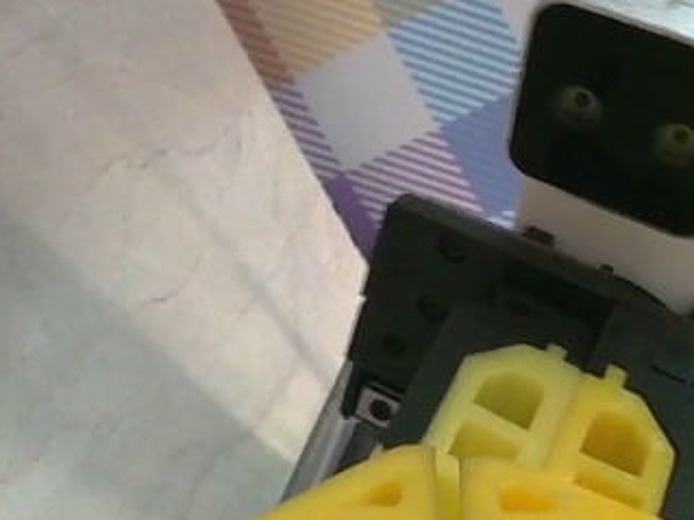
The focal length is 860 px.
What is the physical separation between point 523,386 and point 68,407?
0.798 feet

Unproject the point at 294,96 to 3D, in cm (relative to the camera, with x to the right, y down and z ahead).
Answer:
(-4.2, -13.3, 69.6)

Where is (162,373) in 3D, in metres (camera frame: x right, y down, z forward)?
(-0.081, 0.050, 0.399)

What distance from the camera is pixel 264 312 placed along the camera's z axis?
0.493 meters

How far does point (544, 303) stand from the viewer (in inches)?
6.73

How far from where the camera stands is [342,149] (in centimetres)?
70.6

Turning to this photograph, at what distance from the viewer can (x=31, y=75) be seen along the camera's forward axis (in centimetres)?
39.5

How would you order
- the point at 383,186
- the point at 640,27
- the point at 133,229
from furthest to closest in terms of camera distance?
the point at 383,186
the point at 133,229
the point at 640,27

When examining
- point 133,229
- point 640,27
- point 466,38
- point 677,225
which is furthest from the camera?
point 466,38

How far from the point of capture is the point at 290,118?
705 millimetres

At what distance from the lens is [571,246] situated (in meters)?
0.181

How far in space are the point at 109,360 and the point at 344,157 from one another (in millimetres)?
371

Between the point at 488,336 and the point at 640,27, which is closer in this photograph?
the point at 640,27

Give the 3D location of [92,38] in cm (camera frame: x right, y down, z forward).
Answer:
(-13.0, -11.4, 44.6)

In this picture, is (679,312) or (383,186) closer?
(679,312)

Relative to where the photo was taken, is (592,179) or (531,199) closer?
(592,179)

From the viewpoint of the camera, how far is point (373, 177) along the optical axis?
2.331ft

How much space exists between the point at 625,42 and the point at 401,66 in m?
0.549

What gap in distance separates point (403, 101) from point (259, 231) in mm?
213

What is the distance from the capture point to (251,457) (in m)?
0.433

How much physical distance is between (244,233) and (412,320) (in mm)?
329

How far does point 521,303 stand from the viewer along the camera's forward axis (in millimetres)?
171
